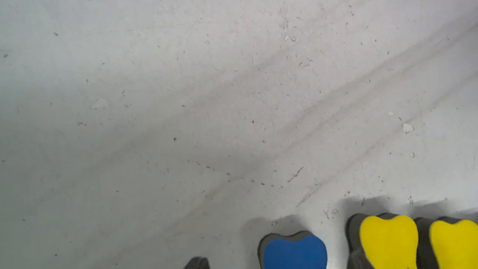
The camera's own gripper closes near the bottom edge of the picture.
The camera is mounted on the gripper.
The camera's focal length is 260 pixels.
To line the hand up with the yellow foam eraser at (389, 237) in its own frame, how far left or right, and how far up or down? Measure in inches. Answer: The alignment correction needed for the yellow foam eraser at (389, 237) in the tool frame is 2.7 in to the right and 1.4 in down.
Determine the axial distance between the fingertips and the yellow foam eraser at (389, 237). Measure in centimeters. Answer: Along where the gripper points, the separation between its tips and the yellow foam eraser at (389, 237) is 4.1 cm.
